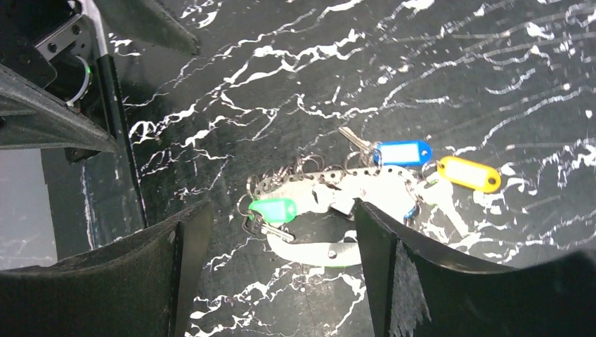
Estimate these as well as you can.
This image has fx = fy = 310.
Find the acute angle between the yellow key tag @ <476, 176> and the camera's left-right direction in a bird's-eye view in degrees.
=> 21
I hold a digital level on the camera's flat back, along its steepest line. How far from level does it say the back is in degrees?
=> 19
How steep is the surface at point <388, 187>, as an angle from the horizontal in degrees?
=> 3
